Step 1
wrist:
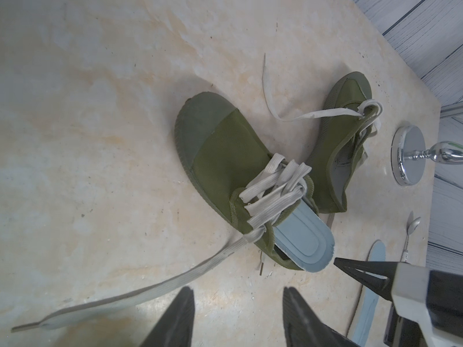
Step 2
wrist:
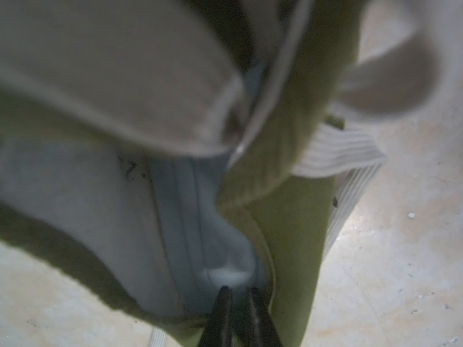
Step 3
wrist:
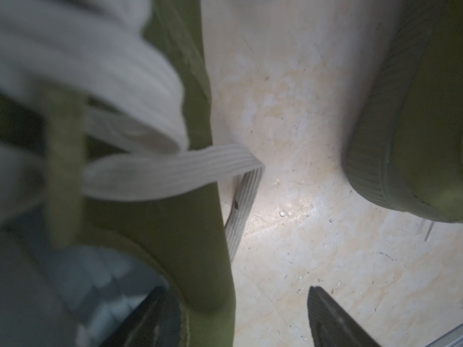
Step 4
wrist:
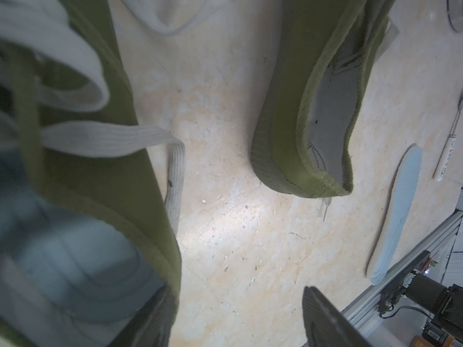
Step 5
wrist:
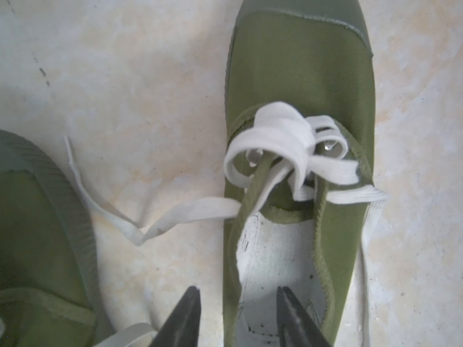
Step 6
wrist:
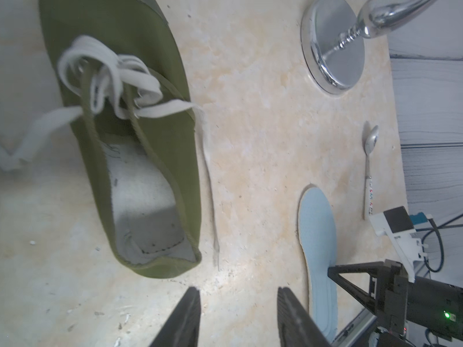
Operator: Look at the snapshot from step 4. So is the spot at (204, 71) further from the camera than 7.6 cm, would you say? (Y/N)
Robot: Y
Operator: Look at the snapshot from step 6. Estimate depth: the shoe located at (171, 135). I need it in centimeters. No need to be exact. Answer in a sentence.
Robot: From the look of it, the shoe located at (171, 135) is 17 cm from the camera.
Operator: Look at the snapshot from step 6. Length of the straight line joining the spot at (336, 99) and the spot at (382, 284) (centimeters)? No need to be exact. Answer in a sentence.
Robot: The spot at (336, 99) and the spot at (382, 284) are 29 cm apart.
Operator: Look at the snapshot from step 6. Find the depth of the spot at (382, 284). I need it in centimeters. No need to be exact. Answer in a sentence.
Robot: From the look of it, the spot at (382, 284) is 25 cm from the camera.
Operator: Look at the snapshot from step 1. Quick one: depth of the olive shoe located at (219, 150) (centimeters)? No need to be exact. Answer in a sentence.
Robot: The olive shoe located at (219, 150) is at a depth of 21 cm.
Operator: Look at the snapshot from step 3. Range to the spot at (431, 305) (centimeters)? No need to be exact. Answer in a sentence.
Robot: In camera coordinates, the spot at (431, 305) has a depth of 24 cm.
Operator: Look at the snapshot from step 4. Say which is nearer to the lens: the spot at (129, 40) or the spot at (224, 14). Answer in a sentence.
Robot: Comparing the spot at (129, 40) with the spot at (224, 14), the nearer to the camera is the spot at (129, 40).
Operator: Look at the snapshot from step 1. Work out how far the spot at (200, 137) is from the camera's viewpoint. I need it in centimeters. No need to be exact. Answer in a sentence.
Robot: From where the picture was taken, the spot at (200, 137) is about 21 cm away.
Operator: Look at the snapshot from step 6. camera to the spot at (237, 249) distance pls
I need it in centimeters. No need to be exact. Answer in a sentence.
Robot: The distance between the lens and the spot at (237, 249) is 25 cm.
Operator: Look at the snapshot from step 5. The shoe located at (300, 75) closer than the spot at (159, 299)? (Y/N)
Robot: Y
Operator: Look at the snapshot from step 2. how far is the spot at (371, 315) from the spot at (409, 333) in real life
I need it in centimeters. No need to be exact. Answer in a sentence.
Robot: The spot at (409, 333) and the spot at (371, 315) sit about 4 cm from each other.
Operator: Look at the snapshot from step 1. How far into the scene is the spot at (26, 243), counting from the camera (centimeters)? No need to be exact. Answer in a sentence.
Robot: The spot at (26, 243) sits 17 cm from the camera.
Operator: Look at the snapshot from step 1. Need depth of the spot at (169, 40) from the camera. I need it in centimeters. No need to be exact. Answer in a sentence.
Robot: Looking through the camera, the spot at (169, 40) is about 23 cm away.
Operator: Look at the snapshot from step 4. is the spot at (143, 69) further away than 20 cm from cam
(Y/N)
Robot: N
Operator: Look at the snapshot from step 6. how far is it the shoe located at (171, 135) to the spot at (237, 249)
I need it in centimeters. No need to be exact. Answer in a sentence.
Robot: The real-world distance between the shoe located at (171, 135) and the spot at (237, 249) is approximately 16 cm.
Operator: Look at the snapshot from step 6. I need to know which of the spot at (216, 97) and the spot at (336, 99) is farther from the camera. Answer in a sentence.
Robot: Given the spot at (216, 97) and the spot at (336, 99), the farther one from the lens is the spot at (336, 99).
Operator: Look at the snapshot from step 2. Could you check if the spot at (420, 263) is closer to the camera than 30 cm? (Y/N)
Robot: Y
